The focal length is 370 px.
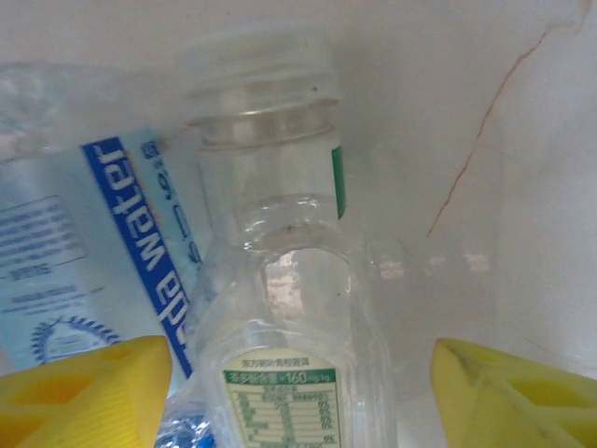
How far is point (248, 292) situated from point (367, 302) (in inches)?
2.75

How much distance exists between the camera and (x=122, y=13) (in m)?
0.121

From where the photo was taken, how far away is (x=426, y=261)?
13.8 cm

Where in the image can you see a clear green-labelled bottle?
(280,308)

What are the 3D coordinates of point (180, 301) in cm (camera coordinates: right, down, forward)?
(-3.7, 2.5, 11.8)

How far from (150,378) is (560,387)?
3.33 inches

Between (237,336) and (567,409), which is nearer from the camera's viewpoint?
(567,409)

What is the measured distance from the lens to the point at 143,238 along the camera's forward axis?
4.17 inches

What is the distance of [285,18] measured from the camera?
0.115 meters

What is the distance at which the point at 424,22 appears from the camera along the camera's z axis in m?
0.110

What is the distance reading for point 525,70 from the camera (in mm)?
111

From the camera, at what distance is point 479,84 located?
0.374 ft

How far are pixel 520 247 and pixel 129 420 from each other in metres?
0.132

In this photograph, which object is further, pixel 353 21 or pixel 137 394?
pixel 353 21

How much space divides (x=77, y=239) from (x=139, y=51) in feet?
0.234

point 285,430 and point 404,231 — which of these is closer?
point 285,430

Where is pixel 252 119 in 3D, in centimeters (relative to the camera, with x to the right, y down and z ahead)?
(-1.1, -2.7, 9.5)

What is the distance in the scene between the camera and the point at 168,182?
0.126 metres
